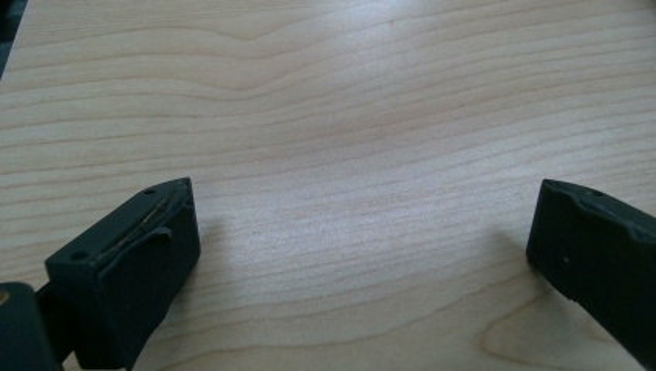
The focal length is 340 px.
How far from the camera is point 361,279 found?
9.4cm

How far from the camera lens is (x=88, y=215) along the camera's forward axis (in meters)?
0.102

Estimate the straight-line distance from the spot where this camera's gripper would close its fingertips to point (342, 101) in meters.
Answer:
0.038

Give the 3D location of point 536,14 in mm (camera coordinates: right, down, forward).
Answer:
(84, -69, 134)

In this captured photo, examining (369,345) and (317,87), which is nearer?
(369,345)

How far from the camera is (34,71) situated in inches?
4.92

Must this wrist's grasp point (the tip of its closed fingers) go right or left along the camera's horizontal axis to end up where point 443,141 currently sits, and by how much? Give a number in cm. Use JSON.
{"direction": "right", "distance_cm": 2.9}

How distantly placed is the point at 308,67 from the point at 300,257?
0.230 feet

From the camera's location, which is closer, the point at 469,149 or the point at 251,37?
the point at 469,149

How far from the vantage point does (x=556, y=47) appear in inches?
5.02

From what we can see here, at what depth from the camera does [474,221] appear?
100mm

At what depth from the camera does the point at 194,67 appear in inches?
4.91

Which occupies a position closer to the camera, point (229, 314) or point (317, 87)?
point (229, 314)

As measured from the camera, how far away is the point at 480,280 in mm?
93

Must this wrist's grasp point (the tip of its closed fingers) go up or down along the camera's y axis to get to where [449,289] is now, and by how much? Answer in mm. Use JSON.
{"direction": "down", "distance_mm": 21}

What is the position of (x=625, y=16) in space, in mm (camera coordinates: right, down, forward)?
(119, -68, 133)

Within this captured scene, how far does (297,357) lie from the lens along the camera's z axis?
86mm

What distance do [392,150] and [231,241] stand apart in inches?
2.28

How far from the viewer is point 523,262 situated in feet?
0.313

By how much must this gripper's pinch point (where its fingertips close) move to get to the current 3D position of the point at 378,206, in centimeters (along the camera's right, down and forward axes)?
(0.6, -0.1, -1.1)

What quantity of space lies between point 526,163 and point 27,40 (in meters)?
0.190

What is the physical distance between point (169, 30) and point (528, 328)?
16.0 cm

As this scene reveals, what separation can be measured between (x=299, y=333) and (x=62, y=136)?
4.05 inches

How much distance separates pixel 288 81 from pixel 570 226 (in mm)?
95

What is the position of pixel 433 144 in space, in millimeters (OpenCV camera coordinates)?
(35, -14, 111)
